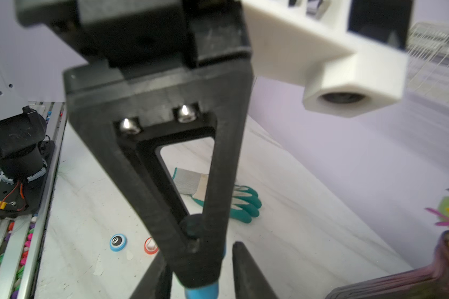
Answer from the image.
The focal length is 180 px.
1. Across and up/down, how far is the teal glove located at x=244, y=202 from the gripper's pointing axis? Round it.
10 cm right, then 20 cm down
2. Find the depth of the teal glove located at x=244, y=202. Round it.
42 cm
